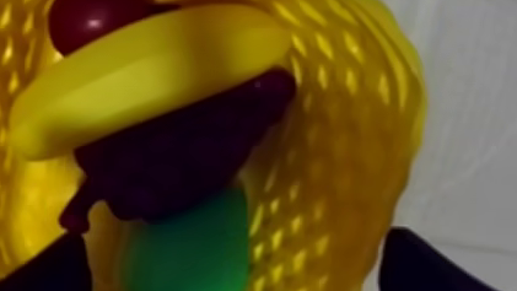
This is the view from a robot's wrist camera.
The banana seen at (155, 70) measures 37 millimetres across.
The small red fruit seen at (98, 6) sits 185 millimetres from the camera.
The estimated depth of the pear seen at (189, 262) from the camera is 215 millimetres.
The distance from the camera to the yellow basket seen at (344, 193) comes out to 202 millimetres.
